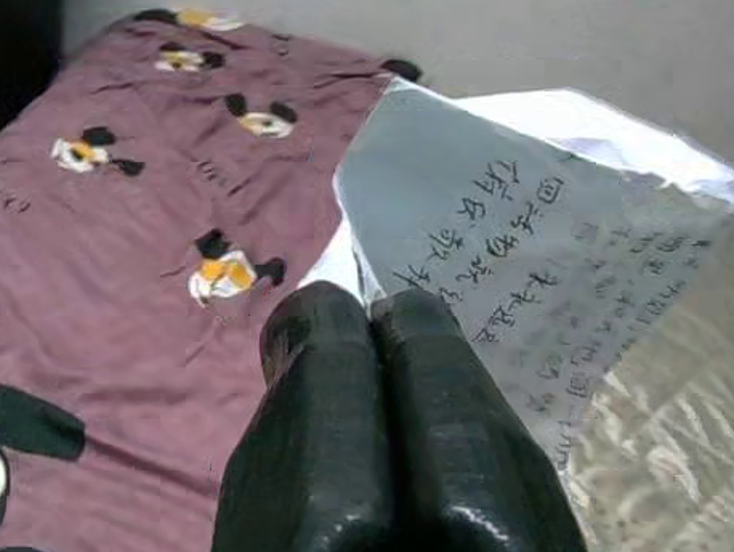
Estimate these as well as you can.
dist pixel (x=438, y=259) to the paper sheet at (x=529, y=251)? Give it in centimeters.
I'd say 1.8 cm.
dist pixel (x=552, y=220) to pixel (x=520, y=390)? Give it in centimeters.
I'd say 4.2 cm.
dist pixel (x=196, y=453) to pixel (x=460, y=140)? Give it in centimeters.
I'd say 43.6 cm.
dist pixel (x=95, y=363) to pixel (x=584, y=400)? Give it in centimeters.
I'd say 48.1 cm.
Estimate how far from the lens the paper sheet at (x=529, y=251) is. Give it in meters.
Roughly 0.127 m.
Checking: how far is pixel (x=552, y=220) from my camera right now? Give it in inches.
4.9 in, roughly.
